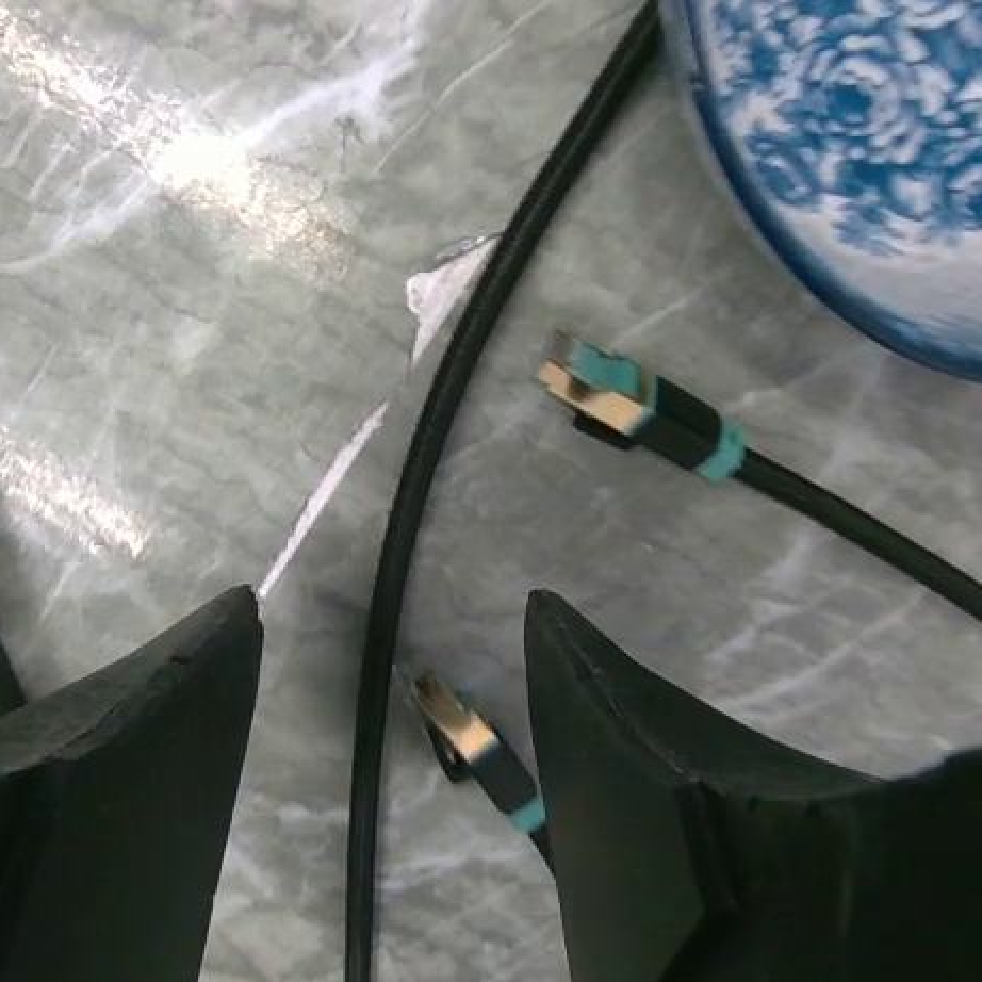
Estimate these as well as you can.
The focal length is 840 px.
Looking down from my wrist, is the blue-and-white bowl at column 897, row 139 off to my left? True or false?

False.

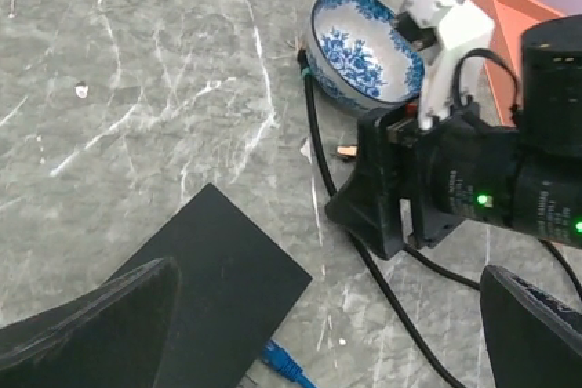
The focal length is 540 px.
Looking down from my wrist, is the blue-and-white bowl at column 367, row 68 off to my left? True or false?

False.

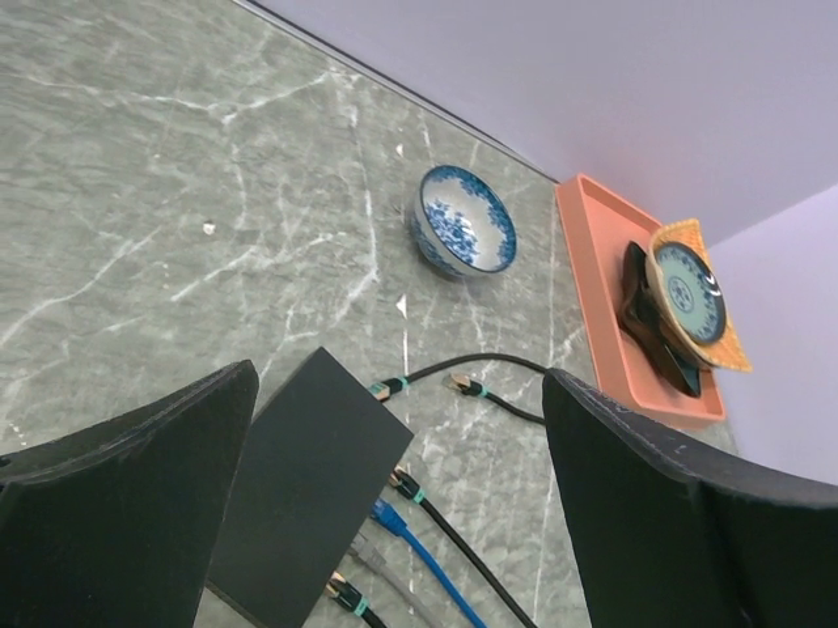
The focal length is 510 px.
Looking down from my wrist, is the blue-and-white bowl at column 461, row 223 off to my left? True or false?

False.

